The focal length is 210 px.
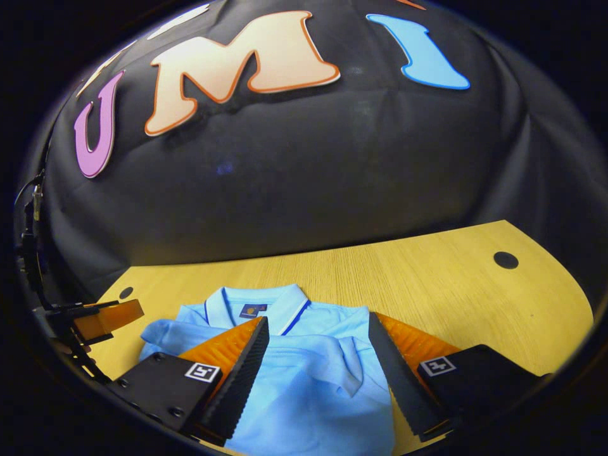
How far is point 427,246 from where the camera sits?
318mm

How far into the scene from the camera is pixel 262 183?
1.059 feet

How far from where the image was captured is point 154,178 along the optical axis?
0.305 m

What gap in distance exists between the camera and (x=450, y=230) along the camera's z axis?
0.347 m

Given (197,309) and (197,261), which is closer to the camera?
(197,309)

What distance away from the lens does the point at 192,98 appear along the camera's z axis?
0.240 m

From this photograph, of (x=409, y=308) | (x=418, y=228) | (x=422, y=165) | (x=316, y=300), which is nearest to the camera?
(x=409, y=308)

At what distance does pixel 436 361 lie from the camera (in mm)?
56

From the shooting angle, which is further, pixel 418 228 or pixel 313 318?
pixel 418 228

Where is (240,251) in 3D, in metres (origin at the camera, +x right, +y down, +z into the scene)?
(-0.126, 0.053, 0.388)

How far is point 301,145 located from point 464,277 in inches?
13.45

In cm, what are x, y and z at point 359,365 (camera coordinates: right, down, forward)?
(5.4, 15.9, 15.7)

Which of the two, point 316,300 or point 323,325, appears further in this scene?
point 316,300

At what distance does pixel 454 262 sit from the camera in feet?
0.855

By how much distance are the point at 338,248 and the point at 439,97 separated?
1.309ft

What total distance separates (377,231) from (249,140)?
0.292 meters

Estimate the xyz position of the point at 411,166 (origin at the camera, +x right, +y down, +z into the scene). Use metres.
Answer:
(0.187, -0.125, 0.307)

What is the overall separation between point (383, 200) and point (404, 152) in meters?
0.105

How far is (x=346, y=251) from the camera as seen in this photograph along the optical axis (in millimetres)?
362

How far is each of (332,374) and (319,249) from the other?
10.32 inches

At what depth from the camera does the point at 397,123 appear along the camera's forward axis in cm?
27.3

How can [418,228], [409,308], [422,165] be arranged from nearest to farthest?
[409,308] → [422,165] → [418,228]

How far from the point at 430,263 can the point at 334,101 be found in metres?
0.332
